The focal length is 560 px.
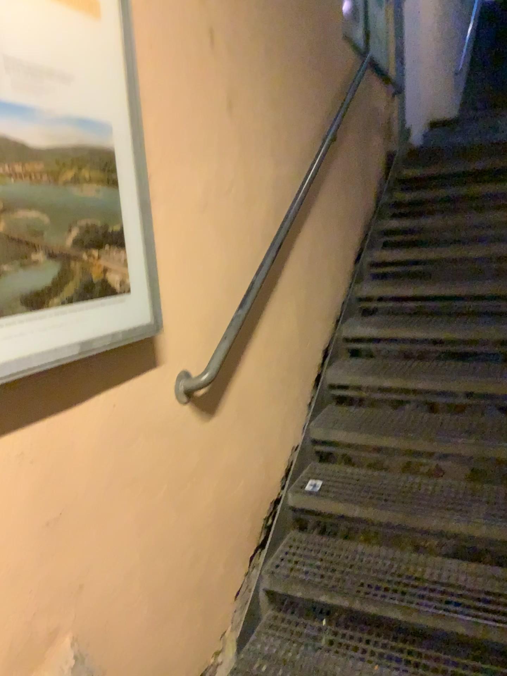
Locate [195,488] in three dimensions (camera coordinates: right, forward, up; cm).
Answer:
(-17, 171, -48)

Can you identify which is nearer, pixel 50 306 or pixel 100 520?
pixel 50 306

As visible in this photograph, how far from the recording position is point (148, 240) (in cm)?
137

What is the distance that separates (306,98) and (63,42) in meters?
1.65

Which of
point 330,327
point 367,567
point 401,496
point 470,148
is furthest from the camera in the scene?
point 470,148

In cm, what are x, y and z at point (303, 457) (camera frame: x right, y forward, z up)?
(21, 233, -53)

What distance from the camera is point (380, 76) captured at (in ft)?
12.6

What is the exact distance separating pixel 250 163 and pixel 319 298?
0.83 metres

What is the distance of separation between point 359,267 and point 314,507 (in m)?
1.57

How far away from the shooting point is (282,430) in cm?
230

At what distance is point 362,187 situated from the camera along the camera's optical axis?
3.40m

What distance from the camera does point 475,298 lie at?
2.79 metres

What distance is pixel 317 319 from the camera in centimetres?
263

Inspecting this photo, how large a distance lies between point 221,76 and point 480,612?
6.24 ft

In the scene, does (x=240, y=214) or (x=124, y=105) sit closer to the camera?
(x=124, y=105)

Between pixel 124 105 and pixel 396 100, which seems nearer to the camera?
pixel 124 105

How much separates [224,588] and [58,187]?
4.66 ft

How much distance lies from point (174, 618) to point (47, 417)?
0.81 meters

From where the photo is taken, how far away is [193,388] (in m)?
1.66

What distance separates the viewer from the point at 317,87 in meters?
2.69

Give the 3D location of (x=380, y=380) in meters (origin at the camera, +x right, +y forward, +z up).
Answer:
(0.58, 2.55, -0.23)

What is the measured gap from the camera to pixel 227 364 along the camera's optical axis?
1853mm

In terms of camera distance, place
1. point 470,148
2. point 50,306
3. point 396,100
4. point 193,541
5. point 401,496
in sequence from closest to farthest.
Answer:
point 50,306
point 193,541
point 401,496
point 470,148
point 396,100
